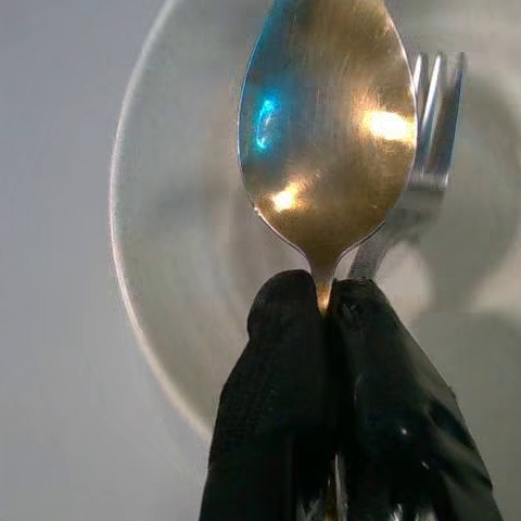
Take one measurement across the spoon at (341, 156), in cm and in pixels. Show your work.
True size ~ 4.1 cm
Edges: (240, 156), (414, 156)
Size in the image = 414 - 240 = 174 px
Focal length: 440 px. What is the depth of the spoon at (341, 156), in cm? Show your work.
Distance from the camera = focal length * true size / size in the image = 440 * 4.1 / 174 = 10.4 cm
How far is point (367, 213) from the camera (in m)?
0.103
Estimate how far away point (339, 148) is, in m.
0.102
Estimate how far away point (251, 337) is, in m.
0.079
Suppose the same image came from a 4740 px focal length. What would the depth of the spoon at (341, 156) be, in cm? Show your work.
Distance from the camera = focal length * true size / size in the image = 4740 * 4.1 / 174 = 111.7 cm
